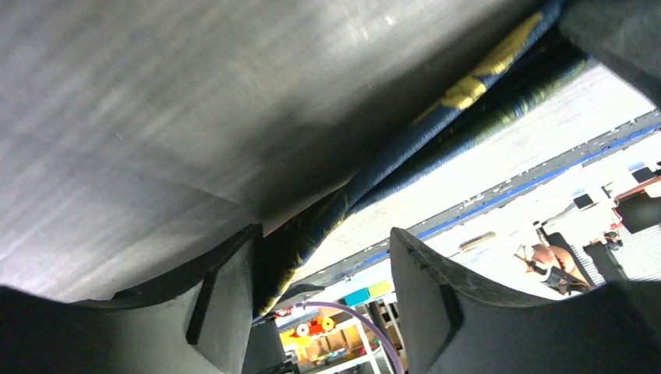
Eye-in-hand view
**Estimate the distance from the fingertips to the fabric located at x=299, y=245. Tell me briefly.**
I'd put it at 1.5 centimetres.

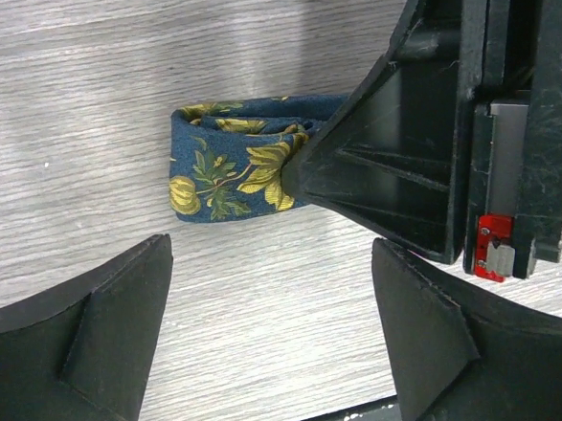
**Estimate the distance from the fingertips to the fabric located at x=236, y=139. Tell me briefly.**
I'd put it at 4.5 centimetres.

